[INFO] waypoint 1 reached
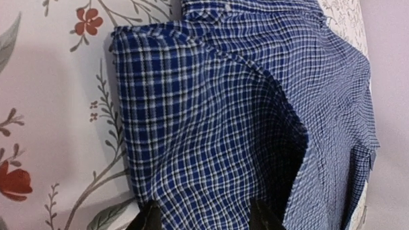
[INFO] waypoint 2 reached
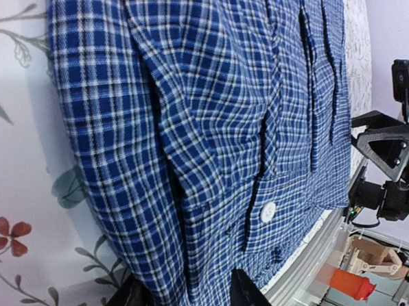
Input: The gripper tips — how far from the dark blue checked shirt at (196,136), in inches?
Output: 2.4
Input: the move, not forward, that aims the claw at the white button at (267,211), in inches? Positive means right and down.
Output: 1.8, -0.3
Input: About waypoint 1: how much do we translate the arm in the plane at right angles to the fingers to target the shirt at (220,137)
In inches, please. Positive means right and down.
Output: 0.3, -0.5
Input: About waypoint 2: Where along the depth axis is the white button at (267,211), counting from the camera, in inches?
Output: 5.0
